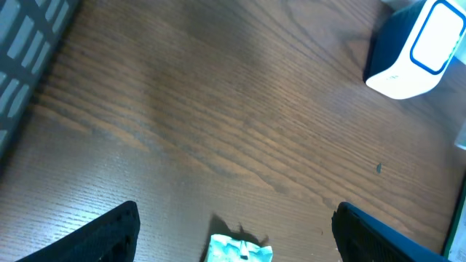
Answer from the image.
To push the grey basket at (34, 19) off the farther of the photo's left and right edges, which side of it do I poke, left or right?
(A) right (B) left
B
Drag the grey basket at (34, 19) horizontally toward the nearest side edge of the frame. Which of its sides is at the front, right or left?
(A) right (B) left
B
